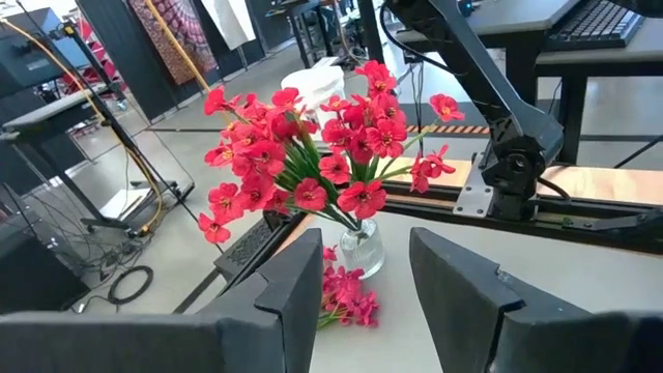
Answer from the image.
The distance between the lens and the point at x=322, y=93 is 2.33m.
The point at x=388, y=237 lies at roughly 0.55m from the camera.
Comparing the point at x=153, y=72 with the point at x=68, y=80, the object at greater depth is the point at x=153, y=72.
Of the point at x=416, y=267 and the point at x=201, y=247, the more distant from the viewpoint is the point at x=201, y=247.
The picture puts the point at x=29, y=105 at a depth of 2.39m.
